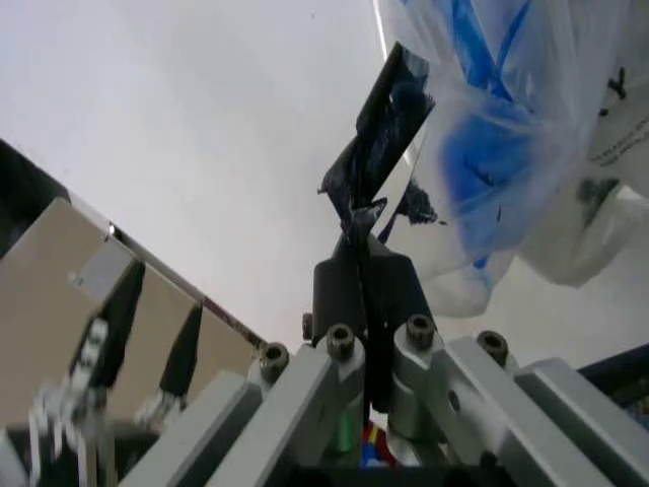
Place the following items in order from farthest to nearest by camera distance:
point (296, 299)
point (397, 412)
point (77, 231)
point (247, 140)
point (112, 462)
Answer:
point (77, 231) → point (296, 299) → point (247, 140) → point (112, 462) → point (397, 412)

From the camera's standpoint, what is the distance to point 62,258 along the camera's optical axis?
2.026 metres

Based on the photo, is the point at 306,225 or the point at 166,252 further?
the point at 166,252

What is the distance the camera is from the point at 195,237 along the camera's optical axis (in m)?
0.714

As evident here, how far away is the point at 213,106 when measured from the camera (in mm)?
480

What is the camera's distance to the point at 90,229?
7.076 ft

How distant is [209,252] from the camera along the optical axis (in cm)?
72.5

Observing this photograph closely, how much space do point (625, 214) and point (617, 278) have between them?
3.56 inches

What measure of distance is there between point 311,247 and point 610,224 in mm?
394

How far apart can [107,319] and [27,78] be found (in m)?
0.670

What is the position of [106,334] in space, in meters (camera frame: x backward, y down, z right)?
(-0.194, 0.038, -0.128)

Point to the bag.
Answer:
(506, 143)

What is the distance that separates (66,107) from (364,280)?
0.752 metres

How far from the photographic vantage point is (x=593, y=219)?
0.318 metres

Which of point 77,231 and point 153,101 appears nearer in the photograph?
point 153,101

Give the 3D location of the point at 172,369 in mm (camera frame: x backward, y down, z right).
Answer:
(-279, 77, -127)

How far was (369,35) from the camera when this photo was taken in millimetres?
339

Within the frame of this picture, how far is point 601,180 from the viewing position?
30.6cm
